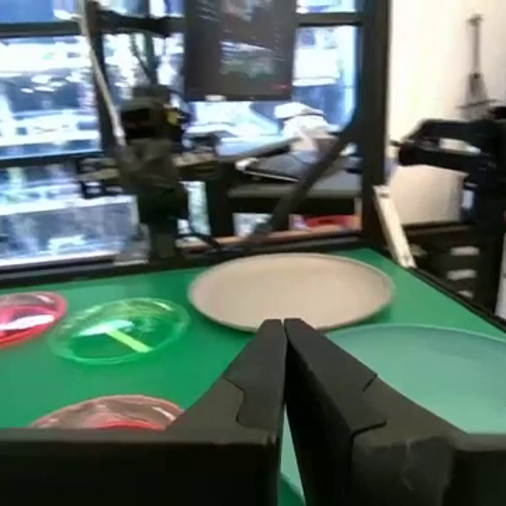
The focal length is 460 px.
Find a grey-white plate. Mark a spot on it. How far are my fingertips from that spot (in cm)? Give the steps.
Where the fingertips would meet: at (279, 337), depth ≈ 11.0 cm
Grey-white plate: at (322, 288), depth ≈ 60.8 cm
Ahead = object depth − fingertip depth = 60.8 − 11.0 = 49.8 cm
Right of the fingertips ≈ 10.3 cm
Down from the fingertips ≈ 2.2 cm
Total distance = √(ahead² + right² + down²) = √(49.8² + 10.3² + 2.2²) = 50.9 cm
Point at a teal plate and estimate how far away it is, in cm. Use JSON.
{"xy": [494, 387], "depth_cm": 38.4}
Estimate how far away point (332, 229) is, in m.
0.842
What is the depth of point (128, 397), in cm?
38.3
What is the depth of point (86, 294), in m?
0.661
